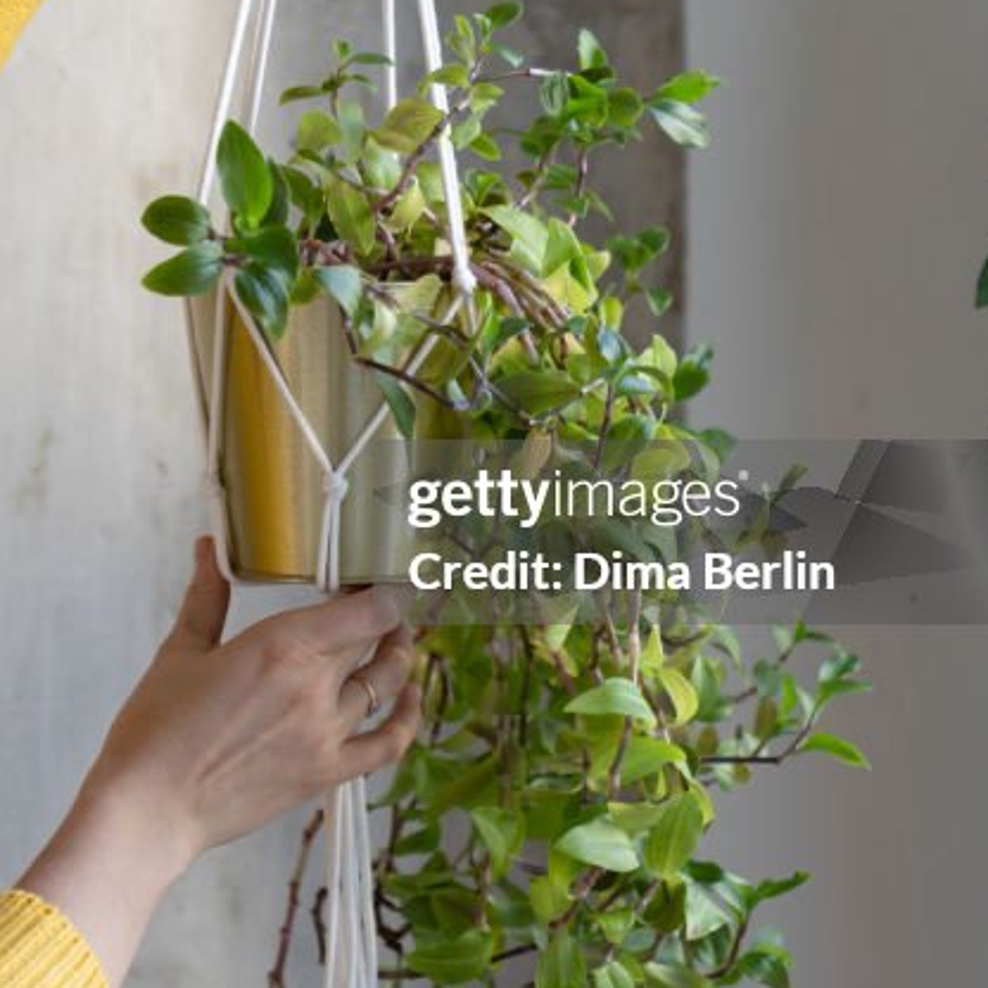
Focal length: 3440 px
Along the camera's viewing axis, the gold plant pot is 1.4 m out.
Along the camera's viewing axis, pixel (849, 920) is 1.8 m out.
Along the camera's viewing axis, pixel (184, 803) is 1.4 m out.
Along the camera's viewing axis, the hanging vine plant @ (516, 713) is 1.5 m out.
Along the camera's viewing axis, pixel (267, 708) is 1.4 m out.
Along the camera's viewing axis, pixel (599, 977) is 1.4 m out.
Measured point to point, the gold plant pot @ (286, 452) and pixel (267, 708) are 0.1 m apart.
